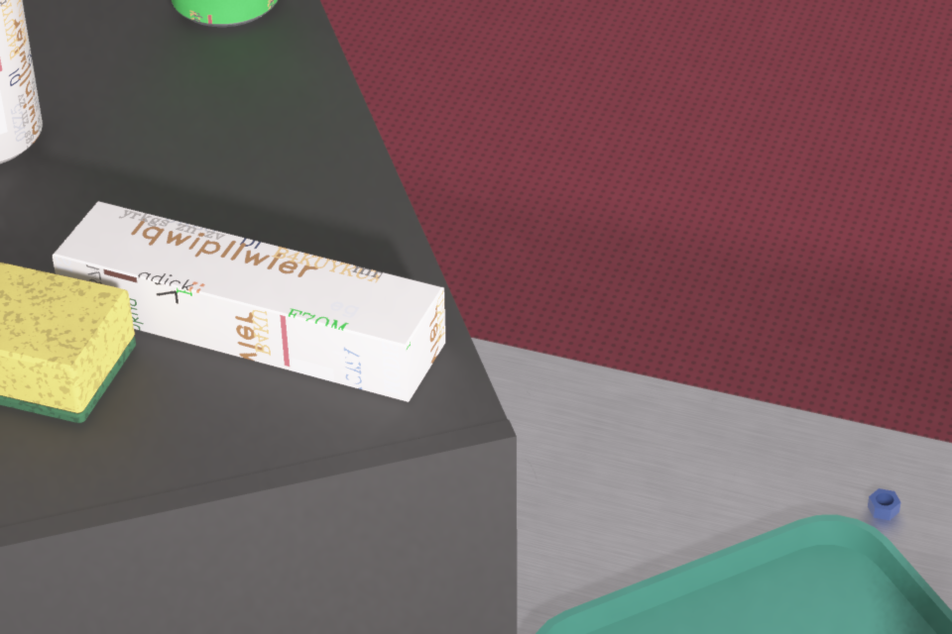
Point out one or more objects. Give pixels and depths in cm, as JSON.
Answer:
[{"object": "nut", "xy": [884, 509], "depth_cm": 162.6}]

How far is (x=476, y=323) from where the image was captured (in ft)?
9.90

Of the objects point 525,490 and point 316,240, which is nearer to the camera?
point 316,240

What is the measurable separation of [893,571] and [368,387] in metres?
0.54

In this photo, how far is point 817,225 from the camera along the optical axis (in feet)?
10.37

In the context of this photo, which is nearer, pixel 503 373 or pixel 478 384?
pixel 478 384

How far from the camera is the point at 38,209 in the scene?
1.29 m

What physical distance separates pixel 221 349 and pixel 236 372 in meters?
0.02

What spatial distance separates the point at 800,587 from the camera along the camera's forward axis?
1.58 metres

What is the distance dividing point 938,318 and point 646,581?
1544mm

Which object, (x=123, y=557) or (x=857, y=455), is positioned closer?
(x=123, y=557)

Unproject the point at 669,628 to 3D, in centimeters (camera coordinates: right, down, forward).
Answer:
(12.8, 20.5, 155.5)

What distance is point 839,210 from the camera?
318.4cm

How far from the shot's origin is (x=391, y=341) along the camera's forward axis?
114.7 cm

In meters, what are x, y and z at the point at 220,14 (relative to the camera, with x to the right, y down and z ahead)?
(-0.153, -0.181, 1.411)

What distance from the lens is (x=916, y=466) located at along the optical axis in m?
1.67

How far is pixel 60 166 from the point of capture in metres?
1.32

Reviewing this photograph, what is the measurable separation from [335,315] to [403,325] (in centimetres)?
3.4
